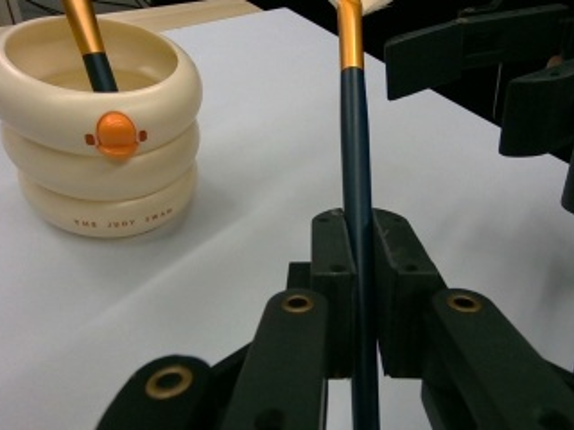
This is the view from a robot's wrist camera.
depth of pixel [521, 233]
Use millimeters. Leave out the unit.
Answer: 338
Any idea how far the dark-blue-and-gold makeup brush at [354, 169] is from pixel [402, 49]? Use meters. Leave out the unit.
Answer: 0.09
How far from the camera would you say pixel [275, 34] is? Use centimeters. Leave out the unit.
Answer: 51
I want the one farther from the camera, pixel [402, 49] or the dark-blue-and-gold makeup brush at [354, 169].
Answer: pixel [402, 49]
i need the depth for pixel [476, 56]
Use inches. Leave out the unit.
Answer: 7
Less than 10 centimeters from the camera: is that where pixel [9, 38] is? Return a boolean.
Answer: false
